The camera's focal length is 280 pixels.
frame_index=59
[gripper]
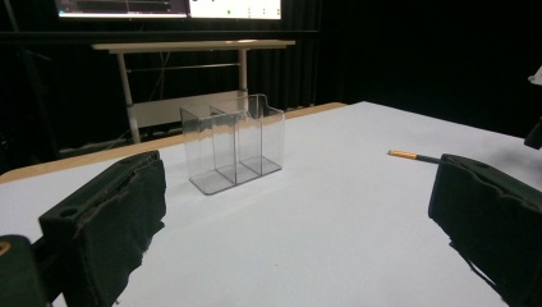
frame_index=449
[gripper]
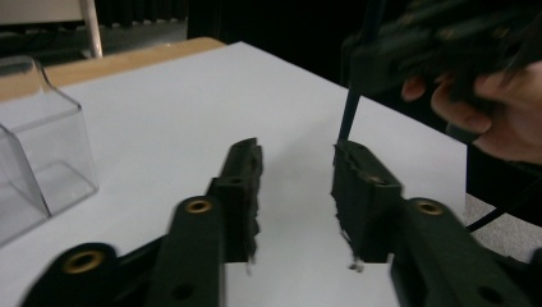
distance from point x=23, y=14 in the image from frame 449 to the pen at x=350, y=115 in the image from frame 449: 1.762m
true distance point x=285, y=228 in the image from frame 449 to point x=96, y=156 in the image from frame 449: 0.204m
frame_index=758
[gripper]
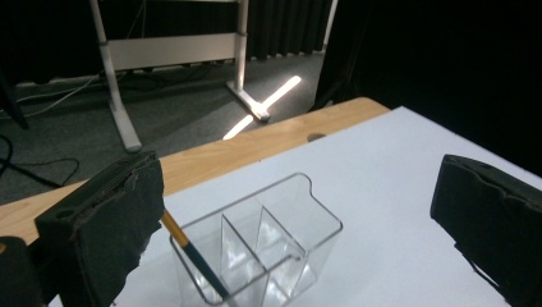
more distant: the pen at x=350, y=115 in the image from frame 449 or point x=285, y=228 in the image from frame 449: point x=285, y=228 in the image from frame 449
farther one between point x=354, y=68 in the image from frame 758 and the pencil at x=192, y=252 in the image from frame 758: point x=354, y=68 in the image from frame 758
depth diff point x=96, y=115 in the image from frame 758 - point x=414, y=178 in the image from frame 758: 1.109m
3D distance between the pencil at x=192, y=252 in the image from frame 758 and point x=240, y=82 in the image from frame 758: 1.739m
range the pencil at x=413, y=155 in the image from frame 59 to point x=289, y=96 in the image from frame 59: 2.419m
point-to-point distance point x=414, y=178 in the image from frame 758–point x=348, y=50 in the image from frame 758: 1.193m
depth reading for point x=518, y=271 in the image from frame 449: 0.061m
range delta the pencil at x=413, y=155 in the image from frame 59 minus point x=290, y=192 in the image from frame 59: 0.097m
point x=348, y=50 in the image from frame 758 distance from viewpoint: 1.459m
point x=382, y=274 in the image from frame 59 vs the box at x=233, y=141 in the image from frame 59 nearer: point x=382, y=274 in the image from frame 59
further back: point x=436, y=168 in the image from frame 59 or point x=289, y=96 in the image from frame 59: point x=289, y=96 in the image from frame 59
